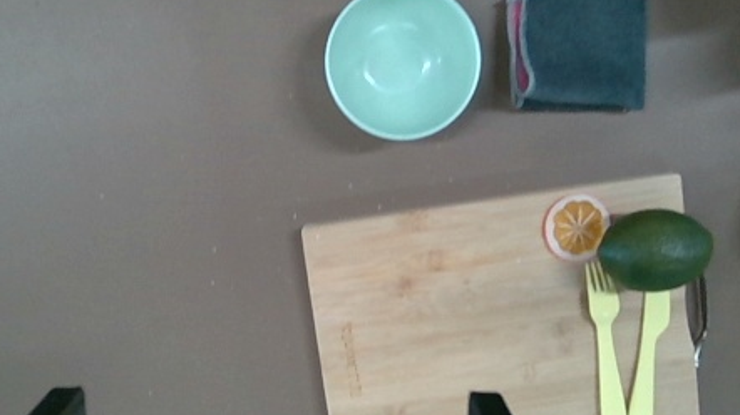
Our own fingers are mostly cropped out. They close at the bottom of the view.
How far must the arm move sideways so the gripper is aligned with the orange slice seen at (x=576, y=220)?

22.8 cm right

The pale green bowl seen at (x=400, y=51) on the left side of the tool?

no

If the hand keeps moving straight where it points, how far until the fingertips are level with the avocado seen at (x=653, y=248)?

about 33.3 cm

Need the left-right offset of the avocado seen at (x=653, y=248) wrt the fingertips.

26.9 cm right

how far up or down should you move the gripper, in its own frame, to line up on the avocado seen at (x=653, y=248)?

3.9 cm down

